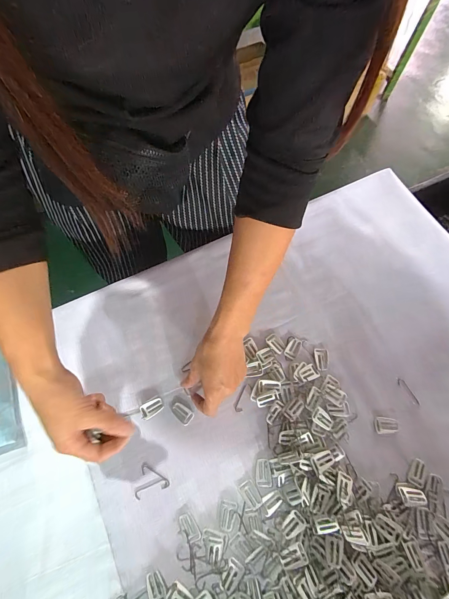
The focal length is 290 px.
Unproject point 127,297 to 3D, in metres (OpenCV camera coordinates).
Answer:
(-0.156, -0.003, 0.471)

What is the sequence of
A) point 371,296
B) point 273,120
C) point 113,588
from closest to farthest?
point 273,120, point 113,588, point 371,296

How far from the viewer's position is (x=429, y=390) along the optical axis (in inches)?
16.72

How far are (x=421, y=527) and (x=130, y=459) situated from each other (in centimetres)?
38.1

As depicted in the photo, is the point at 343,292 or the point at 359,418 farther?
the point at 343,292

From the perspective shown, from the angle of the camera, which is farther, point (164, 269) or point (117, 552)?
point (164, 269)

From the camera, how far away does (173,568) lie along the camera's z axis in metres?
0.345

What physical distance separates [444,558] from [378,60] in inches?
20.67

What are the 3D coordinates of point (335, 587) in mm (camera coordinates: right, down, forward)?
(126, 327, 332)

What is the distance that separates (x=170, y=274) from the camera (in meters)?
0.482

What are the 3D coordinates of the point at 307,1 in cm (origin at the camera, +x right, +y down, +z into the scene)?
(4.9, -17.5, 17.1)

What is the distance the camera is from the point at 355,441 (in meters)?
0.397

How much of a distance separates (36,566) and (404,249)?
0.690m

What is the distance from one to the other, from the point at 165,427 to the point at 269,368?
6.63 inches

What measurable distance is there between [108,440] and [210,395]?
0.125 m

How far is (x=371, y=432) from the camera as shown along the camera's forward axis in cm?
40.4

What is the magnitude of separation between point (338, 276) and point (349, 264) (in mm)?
30

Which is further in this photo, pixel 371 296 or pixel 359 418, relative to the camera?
pixel 371 296

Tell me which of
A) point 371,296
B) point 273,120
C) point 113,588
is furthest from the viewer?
point 371,296

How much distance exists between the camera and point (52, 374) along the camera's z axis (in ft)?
0.994

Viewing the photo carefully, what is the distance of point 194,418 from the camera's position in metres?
0.405

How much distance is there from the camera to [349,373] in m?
0.430

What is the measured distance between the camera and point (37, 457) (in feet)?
1.284
